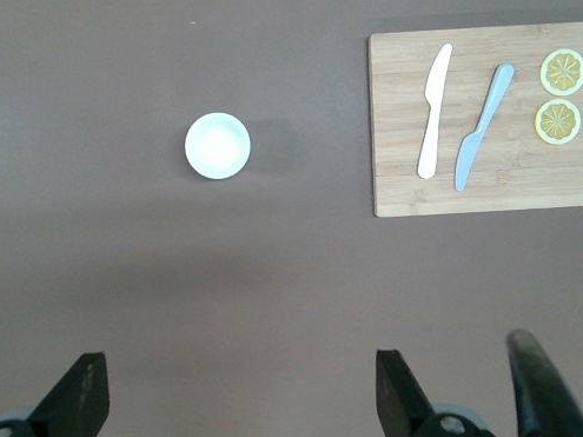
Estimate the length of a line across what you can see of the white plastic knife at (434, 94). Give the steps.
Real size ~ 16.8 cm
Endpoints: (423, 178), (441, 47)
Size in pixels = sqrt((441 - 423)**2 + (178 - 47)**2) = 132 px
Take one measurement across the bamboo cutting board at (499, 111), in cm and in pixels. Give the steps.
Real size ~ 23.5 cm
Endpoints: (495, 28), (505, 209)
Size in pixels = sqrt((505 - 495)**2 + (209 - 28)**2) = 181 px
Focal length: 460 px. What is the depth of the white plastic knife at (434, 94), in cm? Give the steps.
Distance = focal length * real size / size in pixels = 460 * 16.8 / 132 = 58.5 cm
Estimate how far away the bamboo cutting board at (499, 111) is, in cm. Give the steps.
Distance = focal length * real size / size in pixels = 460 * 23.5 / 181 = 59.7 cm
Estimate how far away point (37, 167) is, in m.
0.614
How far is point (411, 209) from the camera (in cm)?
60.5
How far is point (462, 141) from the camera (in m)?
0.593
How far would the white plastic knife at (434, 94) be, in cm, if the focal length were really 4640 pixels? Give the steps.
Distance = focal length * real size / size in pixels = 4640 * 16.8 / 132 = 590.5 cm
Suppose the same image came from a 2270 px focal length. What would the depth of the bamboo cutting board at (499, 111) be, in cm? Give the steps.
Distance = focal length * real size / size in pixels = 2270 * 23.5 / 181 = 294.7 cm
